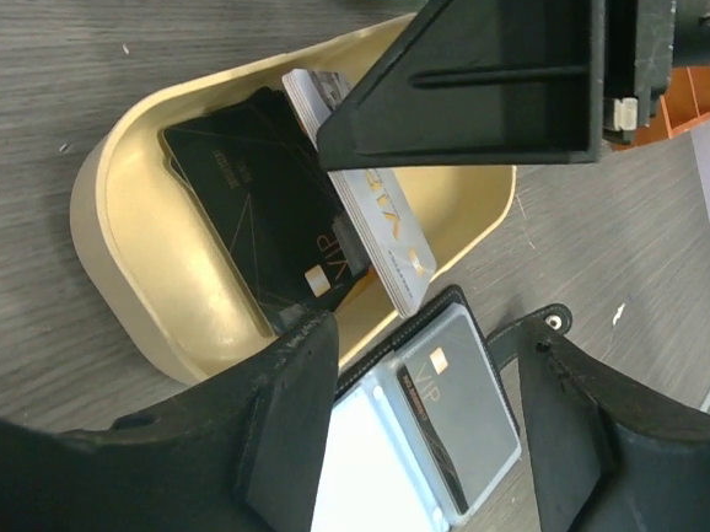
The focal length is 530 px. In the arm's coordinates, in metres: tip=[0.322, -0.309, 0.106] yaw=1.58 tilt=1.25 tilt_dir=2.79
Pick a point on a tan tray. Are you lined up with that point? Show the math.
Tan tray: pixel (154, 258)
Where the gripper would land if lowered straight down: (265, 341)
Offset right in the image ≈ -0.047 m
Offset up in the image ≈ 0.025 m
Image right, in the arm's axes = (cos(yaw), sin(yaw)) = (cos(1.58), sin(1.58)) = (-0.009, 1.000)
Image up, in the arm's axes = (-sin(yaw), cos(yaw)) = (-1.000, -0.009)
Move = offset right * image right + offset up * image up = -0.047 * (-0.009, 1.000) + 0.025 * (-1.000, -0.009) = (-0.025, -0.047) m
Goal = tip + move = (0.322, -0.309) + (-0.025, -0.047) = (0.297, -0.356) m
Length of the move = sqrt((-0.025)^2 + (-0.047)^2) = 0.053 m
Lined up (within 0.02 m)? 0.053 >= 0.02, so no
